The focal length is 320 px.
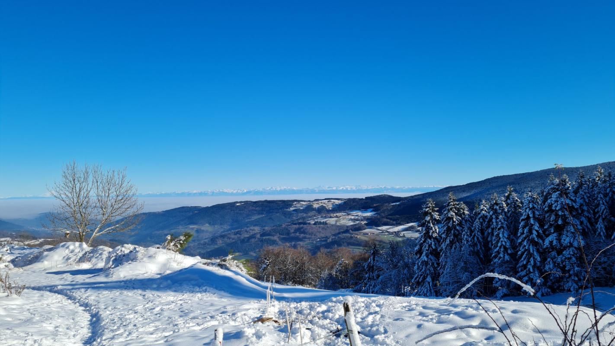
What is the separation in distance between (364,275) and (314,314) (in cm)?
3316

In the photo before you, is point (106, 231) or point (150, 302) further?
point (106, 231)

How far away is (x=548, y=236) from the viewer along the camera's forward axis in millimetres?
24797

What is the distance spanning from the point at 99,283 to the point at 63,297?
1.80m

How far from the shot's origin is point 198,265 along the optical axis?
1390 cm

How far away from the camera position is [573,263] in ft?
73.0

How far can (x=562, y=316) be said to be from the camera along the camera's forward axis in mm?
5801

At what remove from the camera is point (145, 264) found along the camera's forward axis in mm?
14273

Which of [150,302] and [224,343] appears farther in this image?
[150,302]

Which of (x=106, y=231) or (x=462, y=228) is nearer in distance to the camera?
(x=106, y=231)

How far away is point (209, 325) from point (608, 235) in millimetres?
31382

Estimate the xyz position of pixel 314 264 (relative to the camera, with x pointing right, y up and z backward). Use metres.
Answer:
(1.16, -14.82, -51.38)

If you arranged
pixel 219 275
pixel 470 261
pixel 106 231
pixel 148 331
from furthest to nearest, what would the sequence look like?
pixel 470 261 > pixel 106 231 > pixel 219 275 > pixel 148 331

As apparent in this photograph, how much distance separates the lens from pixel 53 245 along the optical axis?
755 inches

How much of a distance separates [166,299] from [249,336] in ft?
18.0

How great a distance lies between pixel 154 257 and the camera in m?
15.0

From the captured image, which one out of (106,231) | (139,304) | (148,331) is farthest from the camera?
(106,231)

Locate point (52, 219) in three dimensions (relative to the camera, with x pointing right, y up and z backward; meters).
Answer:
(-16.78, -3.05, -20.83)

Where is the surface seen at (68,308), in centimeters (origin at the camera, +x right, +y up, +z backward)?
(-695, -393, -921)

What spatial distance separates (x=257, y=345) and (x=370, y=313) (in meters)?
2.76

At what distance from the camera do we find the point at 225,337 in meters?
6.10

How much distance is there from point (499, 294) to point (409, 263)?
1041 cm

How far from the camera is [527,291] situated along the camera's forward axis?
2334mm
